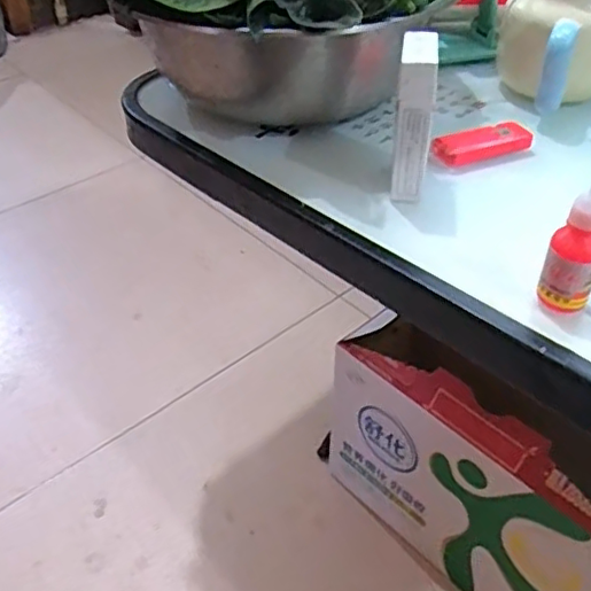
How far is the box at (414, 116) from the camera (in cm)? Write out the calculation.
Endpoints: (423, 30), (405, 202)
Actual size ≈ 11.3 cm
Size in the image = √((423 − 405)² + (202 − 30)²) = 173 px
Focal length ≈ 670 px
Depth = focal length × actual size ÷ size in the image = 670 × 11.3 ÷ 173 = 43.8 cm
